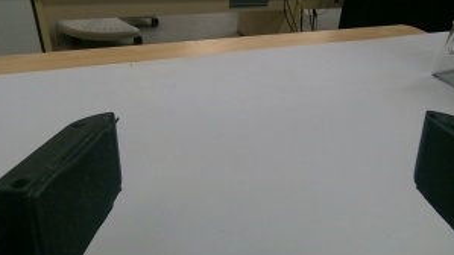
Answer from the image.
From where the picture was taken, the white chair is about 176.1cm away.
